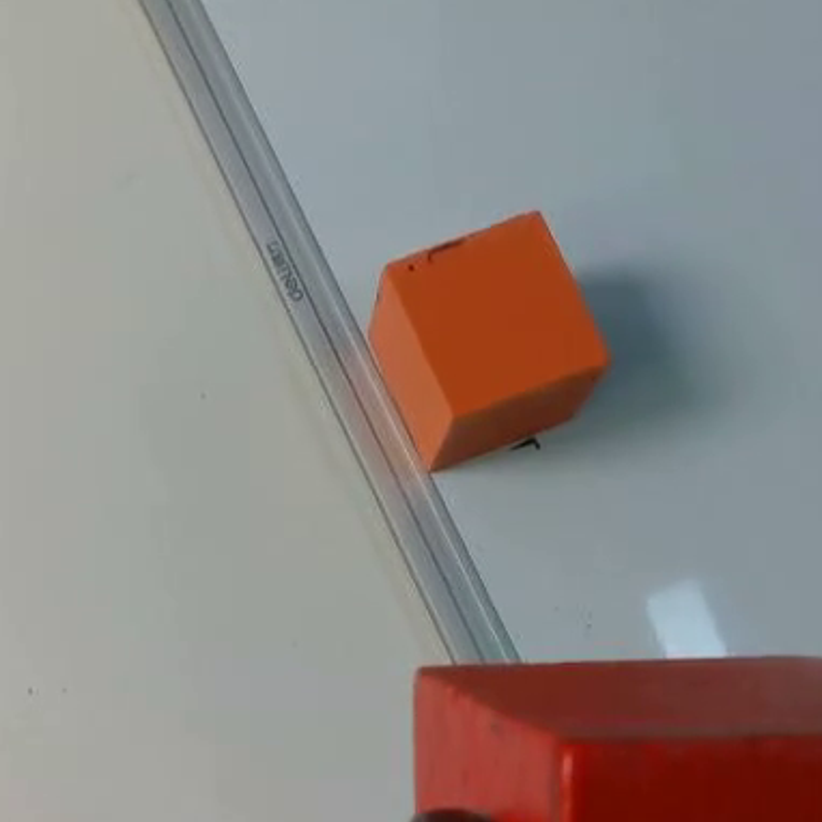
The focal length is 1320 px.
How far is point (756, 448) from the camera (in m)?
0.423
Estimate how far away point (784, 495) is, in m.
0.419
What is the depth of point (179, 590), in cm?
40.4
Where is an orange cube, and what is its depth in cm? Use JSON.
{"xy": [487, 343], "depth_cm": 37.2}
